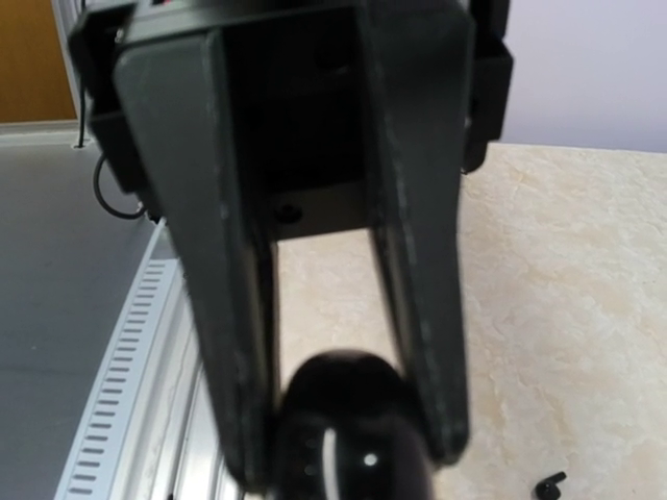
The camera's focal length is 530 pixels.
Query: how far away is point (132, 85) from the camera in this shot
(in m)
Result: 0.090 meters
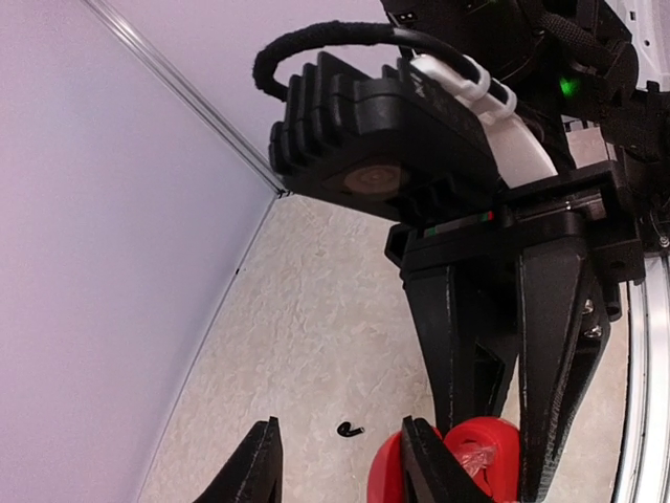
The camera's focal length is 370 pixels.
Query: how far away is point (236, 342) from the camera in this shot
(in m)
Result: 0.638 meters
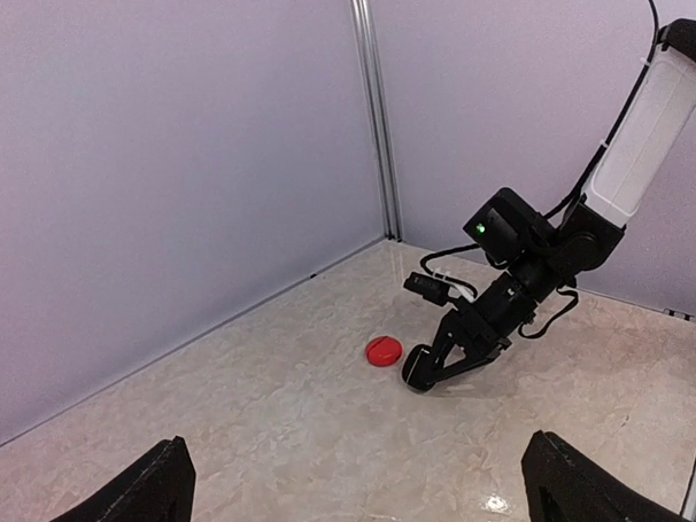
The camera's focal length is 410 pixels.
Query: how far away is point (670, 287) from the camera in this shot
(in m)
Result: 0.535 meters
